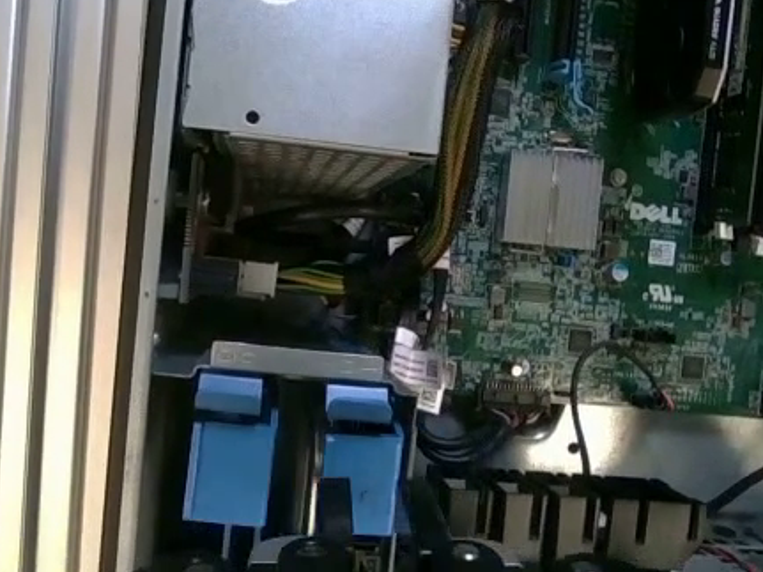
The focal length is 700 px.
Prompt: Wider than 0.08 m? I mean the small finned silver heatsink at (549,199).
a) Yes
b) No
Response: b) No

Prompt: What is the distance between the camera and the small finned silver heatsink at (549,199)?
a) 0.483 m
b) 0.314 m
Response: b) 0.314 m

